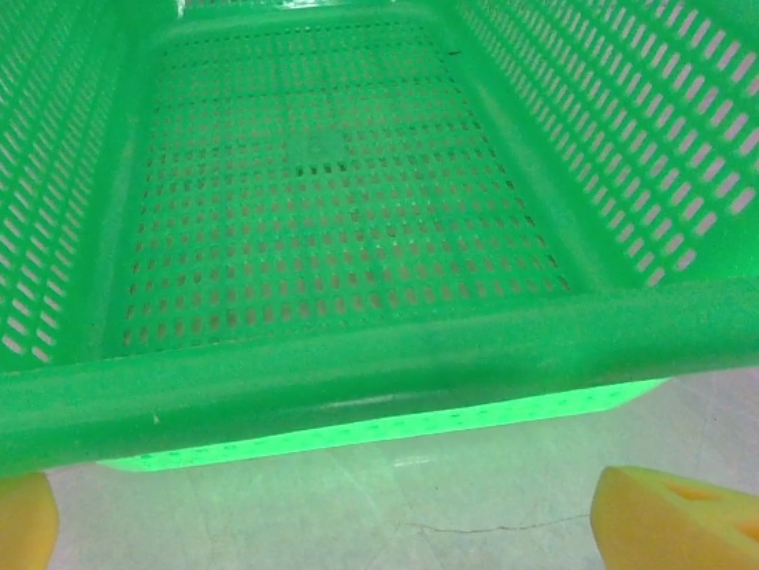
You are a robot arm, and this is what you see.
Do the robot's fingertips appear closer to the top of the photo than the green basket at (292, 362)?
No.

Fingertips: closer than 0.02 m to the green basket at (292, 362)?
No.

